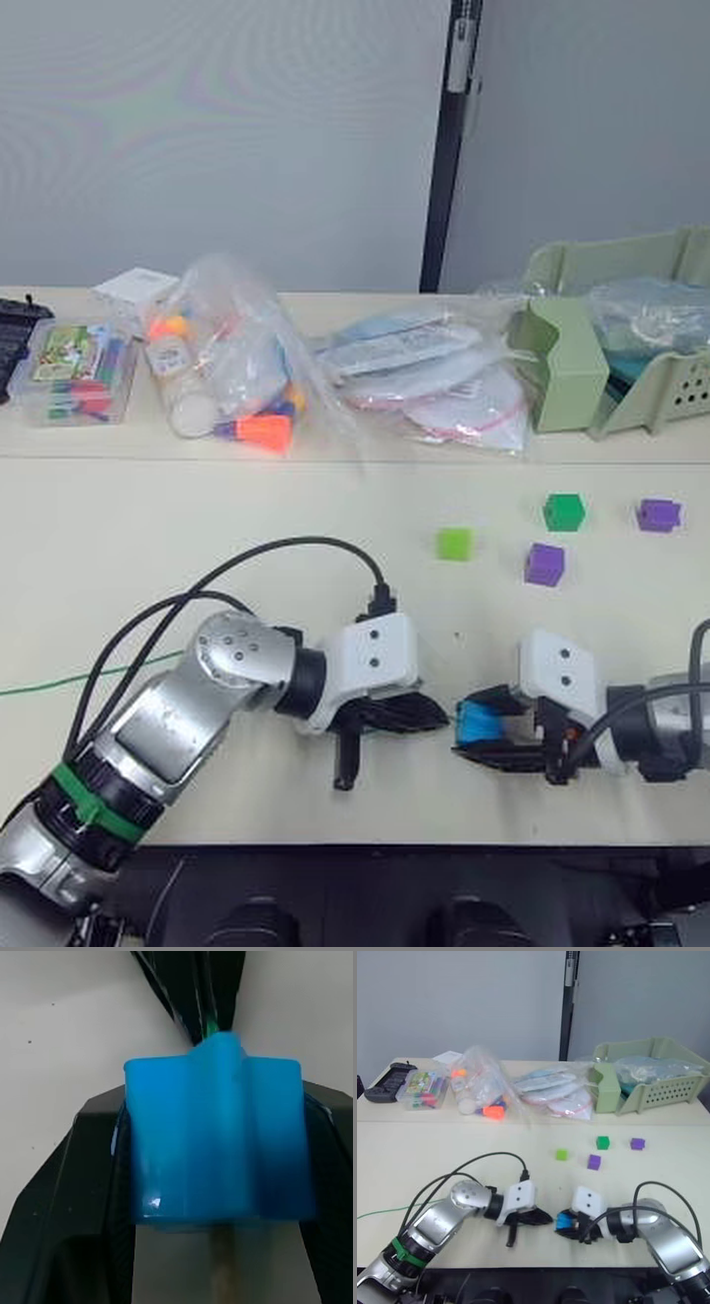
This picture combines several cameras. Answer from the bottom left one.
The span of the blue block near (215, 1153) from edge to edge is 29 mm.
